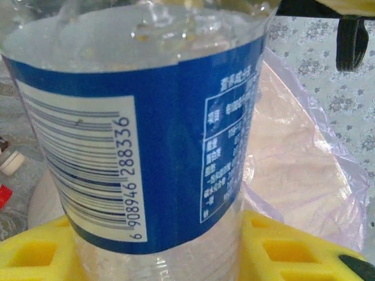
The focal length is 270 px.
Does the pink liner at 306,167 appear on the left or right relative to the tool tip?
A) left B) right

B)

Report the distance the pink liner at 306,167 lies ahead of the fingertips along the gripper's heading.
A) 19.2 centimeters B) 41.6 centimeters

A)

